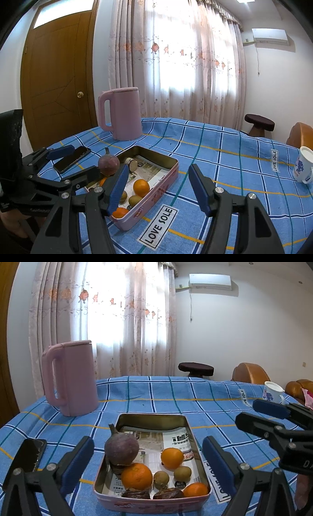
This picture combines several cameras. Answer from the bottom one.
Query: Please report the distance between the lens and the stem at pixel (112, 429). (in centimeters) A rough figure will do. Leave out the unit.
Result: 19
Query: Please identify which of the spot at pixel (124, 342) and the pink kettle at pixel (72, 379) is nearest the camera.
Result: pink kettle at pixel (72, 379)
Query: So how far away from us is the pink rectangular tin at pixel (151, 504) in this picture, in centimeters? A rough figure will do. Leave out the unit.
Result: 12
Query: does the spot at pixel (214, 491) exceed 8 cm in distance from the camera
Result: Yes
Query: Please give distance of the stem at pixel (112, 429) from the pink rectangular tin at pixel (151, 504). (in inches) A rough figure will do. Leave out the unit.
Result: 5
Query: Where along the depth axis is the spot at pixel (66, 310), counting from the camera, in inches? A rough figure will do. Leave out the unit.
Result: 28
